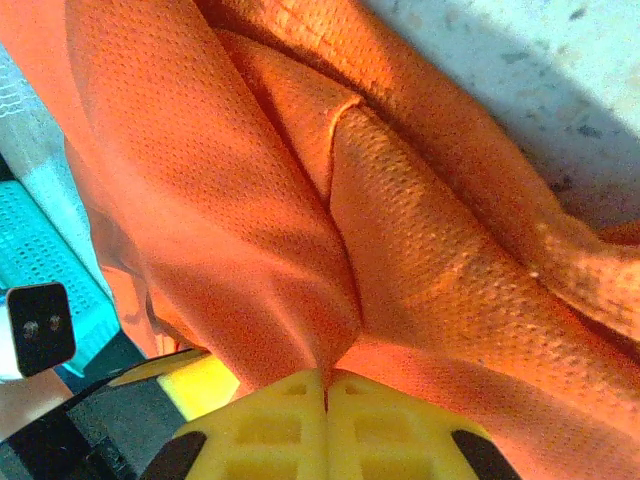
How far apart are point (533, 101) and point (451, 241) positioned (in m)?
0.023

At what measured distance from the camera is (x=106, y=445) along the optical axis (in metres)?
0.174

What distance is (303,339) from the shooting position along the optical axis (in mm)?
95

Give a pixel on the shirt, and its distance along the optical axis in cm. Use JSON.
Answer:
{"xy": [250, 200], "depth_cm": 8.3}

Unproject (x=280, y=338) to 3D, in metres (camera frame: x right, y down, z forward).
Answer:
(-0.011, 0.026, 0.109)

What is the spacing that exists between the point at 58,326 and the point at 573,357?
0.229m

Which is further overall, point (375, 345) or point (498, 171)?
point (375, 345)

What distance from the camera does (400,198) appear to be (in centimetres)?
6.6

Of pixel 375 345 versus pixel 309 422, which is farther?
pixel 375 345

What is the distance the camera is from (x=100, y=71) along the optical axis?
0.082 metres

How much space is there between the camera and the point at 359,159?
69 mm

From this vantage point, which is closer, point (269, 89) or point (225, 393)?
point (269, 89)

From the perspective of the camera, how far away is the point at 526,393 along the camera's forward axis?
0.074m

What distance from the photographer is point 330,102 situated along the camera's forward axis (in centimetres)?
6.9

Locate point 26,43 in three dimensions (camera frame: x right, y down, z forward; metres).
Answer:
(-0.103, -0.070, 0.135)

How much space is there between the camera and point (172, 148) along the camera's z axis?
85mm

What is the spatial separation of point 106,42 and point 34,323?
0.165m

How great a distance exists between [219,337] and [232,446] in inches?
2.48
